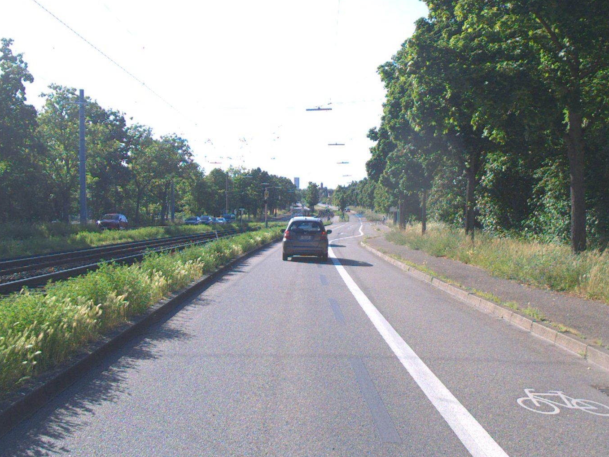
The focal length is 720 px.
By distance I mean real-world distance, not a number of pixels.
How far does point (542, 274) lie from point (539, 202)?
18.5 meters

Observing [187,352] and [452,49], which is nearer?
[187,352]

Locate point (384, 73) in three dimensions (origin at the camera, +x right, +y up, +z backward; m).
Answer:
(3.38, 6.20, -30.37)

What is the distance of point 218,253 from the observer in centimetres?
2093

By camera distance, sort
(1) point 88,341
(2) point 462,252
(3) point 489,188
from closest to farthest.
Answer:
1. (1) point 88,341
2. (2) point 462,252
3. (3) point 489,188

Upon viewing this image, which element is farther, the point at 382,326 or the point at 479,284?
the point at 479,284

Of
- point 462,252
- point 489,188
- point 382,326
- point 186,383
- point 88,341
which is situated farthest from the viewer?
point 489,188

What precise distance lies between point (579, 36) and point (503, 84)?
1.69 m

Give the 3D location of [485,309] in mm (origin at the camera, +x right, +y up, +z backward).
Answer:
(3179, -1363, -12714)

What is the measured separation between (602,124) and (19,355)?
666 inches

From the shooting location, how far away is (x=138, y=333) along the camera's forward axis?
942cm

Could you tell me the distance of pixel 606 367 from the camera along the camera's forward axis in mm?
7998

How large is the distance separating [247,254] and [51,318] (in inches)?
825

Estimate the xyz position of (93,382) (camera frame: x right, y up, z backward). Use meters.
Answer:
(-1.94, -1.35, -6.71)

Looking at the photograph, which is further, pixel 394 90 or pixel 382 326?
pixel 394 90

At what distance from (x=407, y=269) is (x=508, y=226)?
17.5 m

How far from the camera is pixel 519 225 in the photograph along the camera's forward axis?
36.3 metres

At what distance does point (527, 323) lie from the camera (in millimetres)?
10851

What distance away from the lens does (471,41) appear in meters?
15.3

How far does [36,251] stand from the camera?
27.3 meters

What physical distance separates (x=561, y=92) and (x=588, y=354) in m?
9.07

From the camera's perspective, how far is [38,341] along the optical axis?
6.44 m

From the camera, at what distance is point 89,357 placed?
728 cm
